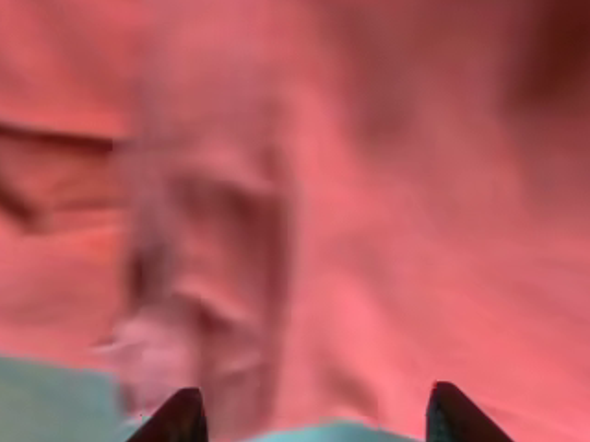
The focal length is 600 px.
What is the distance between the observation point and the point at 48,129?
0.501 ft

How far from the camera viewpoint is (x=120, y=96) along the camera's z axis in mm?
143

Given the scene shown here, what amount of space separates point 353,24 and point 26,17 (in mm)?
78

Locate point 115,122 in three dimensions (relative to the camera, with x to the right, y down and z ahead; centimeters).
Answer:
(-4.4, -2.4, 14.6)

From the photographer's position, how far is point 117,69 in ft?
0.462

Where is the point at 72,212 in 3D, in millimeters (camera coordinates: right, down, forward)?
(-58, -2, 159)

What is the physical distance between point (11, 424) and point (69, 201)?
0.135 meters

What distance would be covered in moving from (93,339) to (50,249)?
0.120 feet

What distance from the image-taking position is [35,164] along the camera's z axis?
6.19 inches

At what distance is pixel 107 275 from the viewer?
0.183 m

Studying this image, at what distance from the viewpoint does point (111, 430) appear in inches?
9.24

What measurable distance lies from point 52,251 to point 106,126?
52mm

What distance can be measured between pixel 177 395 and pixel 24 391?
0.170 metres

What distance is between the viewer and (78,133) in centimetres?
15.1

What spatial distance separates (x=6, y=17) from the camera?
143mm

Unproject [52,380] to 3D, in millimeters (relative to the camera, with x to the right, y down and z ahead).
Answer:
(-90, 59, 225)

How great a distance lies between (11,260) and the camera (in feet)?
0.608
